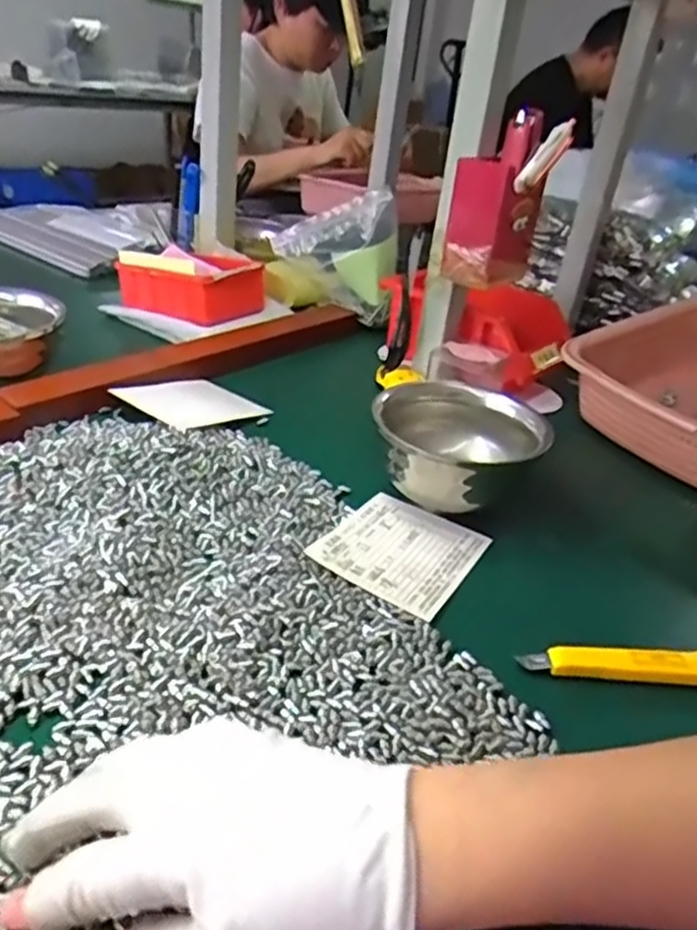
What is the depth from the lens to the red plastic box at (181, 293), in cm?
77.9
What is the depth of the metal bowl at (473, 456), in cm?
53.2
